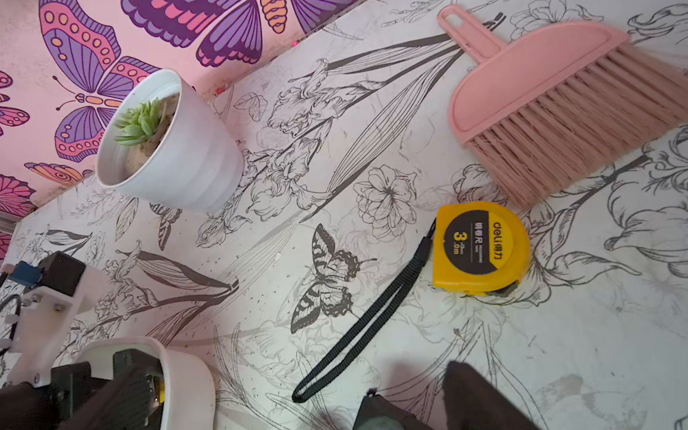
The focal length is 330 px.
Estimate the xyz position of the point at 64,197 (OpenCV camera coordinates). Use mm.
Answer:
(-557, -31, 588)

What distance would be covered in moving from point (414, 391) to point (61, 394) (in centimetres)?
23.0

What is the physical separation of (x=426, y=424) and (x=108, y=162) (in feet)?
1.183

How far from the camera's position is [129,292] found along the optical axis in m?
0.402

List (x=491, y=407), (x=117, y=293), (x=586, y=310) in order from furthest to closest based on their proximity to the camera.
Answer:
(x=117, y=293) → (x=586, y=310) → (x=491, y=407)

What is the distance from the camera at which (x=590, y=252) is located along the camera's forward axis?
8.88 inches

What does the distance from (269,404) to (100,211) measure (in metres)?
0.442

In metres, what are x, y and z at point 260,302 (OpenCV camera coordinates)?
(-0.081, 0.076, 0.312)

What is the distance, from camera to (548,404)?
8.27 inches

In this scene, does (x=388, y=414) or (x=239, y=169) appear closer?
(x=388, y=414)

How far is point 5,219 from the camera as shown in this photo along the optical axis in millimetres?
674

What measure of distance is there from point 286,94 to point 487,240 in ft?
0.921

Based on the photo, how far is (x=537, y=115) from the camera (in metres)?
0.258

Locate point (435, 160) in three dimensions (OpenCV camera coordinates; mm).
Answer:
(73, -43, 287)

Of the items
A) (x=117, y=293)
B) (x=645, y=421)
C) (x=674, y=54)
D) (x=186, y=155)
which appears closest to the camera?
(x=645, y=421)

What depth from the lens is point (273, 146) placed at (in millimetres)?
377

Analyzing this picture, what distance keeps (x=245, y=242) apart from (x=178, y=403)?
148mm

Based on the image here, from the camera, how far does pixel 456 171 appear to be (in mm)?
276

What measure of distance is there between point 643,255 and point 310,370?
0.222 meters

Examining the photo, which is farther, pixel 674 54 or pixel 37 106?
pixel 37 106

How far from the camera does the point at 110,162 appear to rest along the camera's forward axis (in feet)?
1.068

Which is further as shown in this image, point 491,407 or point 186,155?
point 186,155

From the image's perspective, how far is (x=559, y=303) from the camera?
0.732 feet
